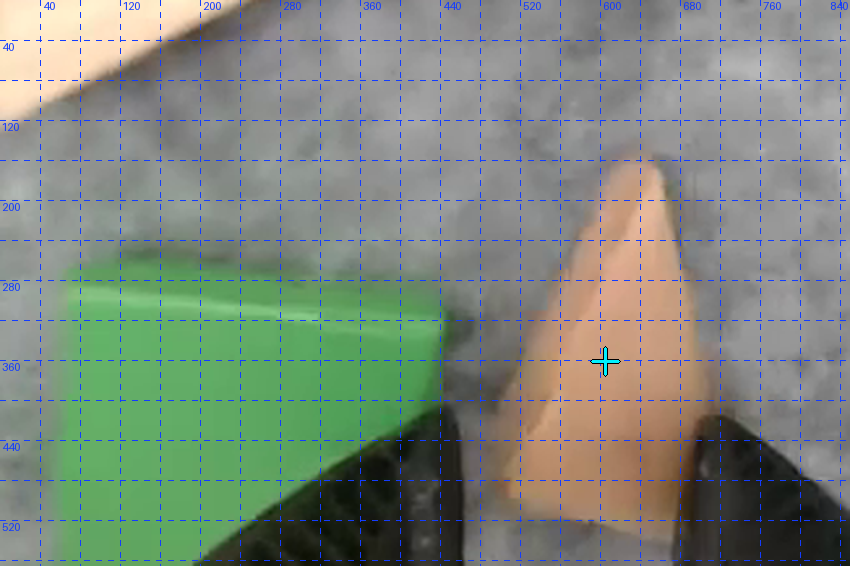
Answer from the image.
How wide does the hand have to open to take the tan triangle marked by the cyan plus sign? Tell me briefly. roughly 20 mm
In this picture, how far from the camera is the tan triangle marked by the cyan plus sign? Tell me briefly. Looks like 121 mm.
